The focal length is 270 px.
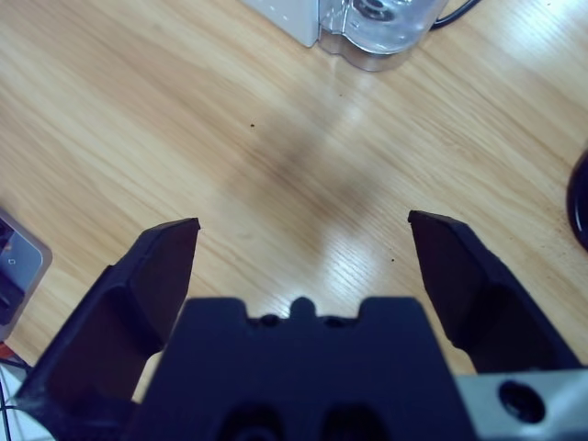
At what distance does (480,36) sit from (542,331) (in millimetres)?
249

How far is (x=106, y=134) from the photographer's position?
0.231 m

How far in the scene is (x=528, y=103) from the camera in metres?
0.212

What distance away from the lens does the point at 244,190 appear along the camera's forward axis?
228 mm

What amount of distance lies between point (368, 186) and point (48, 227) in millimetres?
283

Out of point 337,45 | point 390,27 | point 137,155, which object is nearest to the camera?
point 390,27

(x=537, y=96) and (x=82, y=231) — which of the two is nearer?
(x=537, y=96)

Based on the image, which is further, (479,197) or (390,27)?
(479,197)

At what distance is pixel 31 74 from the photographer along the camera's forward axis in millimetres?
230

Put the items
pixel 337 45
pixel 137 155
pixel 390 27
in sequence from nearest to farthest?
pixel 390 27 < pixel 337 45 < pixel 137 155

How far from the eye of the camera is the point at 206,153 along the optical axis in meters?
0.228

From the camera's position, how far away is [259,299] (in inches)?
9.22

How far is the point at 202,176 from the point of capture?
9.03 inches

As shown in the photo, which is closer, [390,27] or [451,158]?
[390,27]

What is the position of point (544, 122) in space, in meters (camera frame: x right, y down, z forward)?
(0.194, -0.089, 0.213)

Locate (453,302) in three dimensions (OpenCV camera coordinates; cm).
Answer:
(4.9, 2.2, 8.7)

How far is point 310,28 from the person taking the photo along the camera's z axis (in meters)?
0.192

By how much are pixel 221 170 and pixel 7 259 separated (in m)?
0.209

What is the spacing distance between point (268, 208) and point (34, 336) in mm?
253

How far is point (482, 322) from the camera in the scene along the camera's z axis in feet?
0.253

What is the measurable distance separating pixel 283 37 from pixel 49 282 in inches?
11.64

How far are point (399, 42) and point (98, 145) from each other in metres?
0.250

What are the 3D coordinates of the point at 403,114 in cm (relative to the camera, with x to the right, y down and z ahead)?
(8.2, -9.6, 21.8)
